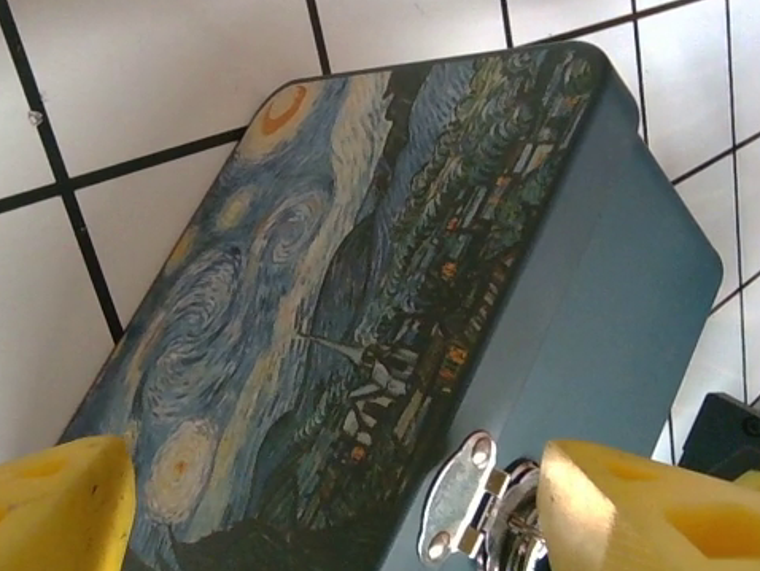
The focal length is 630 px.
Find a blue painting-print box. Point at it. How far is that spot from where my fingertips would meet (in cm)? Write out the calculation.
Where the fingertips would meet: pixel (335, 469), depth ~ 9.4 cm
Blue painting-print box: pixel (433, 252), depth ~ 12.1 cm
Forward = object depth - fingertip depth = 12.1 - 9.4 = 2.7 cm
Right of the fingertips ~ 1.9 cm
Down from the fingertips ~ -3.2 cm
Straight-line distance = sqrt(forward**2 + right**2 + down**2) = sqrt(2.7**2 + 1.9**2 + (-3.2)**2) = 4.6 cm
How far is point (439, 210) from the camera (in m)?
0.13
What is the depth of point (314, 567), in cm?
10.1
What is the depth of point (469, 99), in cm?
13.8
